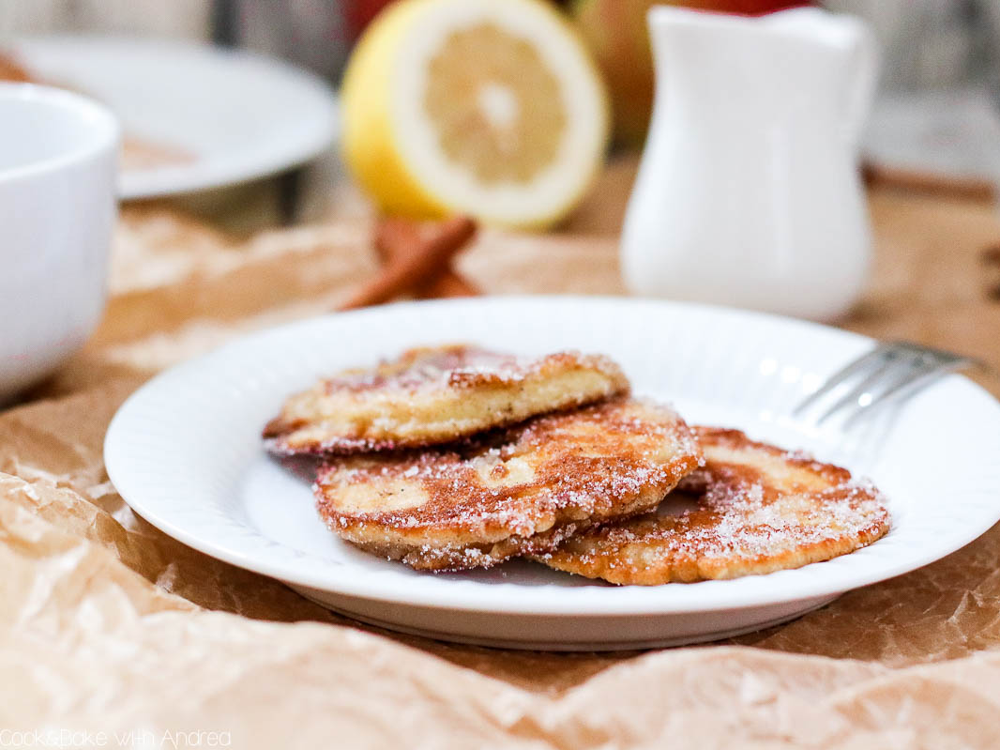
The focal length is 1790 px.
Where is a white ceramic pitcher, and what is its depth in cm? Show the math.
Position in the image: (754, 163)
Endpoints: (738, 305), (770, 15)
Size in the image = √((770 − 738)² + (305 − 15)²) = 292 px
Real size ≈ 8.0 cm
Depth = focal length × real size / size in the image = 1790 × 8.0 / 292 = 49.0 cm
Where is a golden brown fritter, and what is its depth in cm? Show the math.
Position in the image: (507, 486)
Endpoints: (325, 520), (697, 446)
Size in the image = √((697 − 325)² + (520 − 446)²) = 379 px
Real size ≈ 7.1 cm
Depth = focal length × real size / size in the image = 1790 × 7.1 / 379 = 33.5 cm
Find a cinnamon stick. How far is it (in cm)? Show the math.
Position in the image: (416, 265)
Endpoints: (344, 310), (475, 223)
Size in the image = √((475 − 344)² + (310 − 223)²) = 157 px
Real size ≈ 4.4 cm
Depth = focal length × real size / size in the image = 1790 × 4.4 / 157 = 50.2 cm
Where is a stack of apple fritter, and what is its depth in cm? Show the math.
Position in the image: (556, 470)
Endpoints: (264, 430), (885, 525)
Size in the image = √((885 − 264)² + (525 − 430)²) = 628 px
Real size ≈ 12.2 cm
Depth = focal length × real size / size in the image = 1790 × 12.2 / 628 = 34.8 cm
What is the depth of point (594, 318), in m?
0.449
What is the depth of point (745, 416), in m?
0.419
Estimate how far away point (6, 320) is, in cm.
40.1
